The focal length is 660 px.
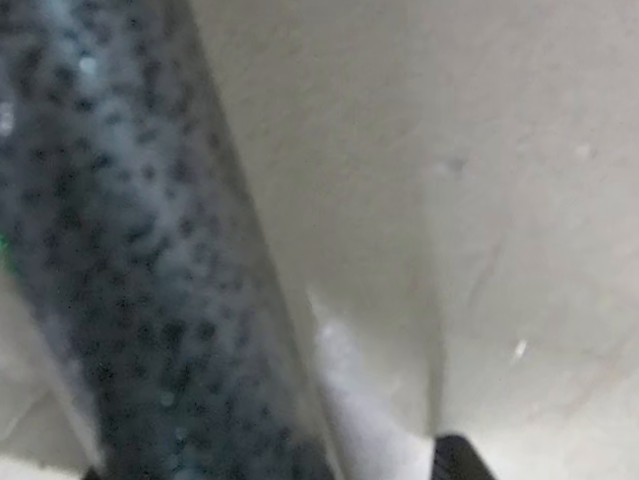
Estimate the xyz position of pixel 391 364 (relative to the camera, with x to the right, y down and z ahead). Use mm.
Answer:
(10, 15, 97)

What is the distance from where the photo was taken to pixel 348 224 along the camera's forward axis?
0.083 m

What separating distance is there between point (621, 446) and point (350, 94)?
73 mm

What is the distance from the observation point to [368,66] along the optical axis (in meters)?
0.072

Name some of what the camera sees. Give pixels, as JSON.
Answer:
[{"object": "shaft", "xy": [49, 83]}]

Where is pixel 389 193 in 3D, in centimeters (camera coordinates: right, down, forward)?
(0.8, -0.6, 8.2)

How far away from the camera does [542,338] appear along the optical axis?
9.8cm

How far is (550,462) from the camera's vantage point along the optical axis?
0.368ft

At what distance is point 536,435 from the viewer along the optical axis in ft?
0.356

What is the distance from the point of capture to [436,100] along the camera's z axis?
0.076 meters

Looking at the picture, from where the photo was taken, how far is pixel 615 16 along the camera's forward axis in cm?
7.4

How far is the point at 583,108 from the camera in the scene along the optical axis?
0.261 feet
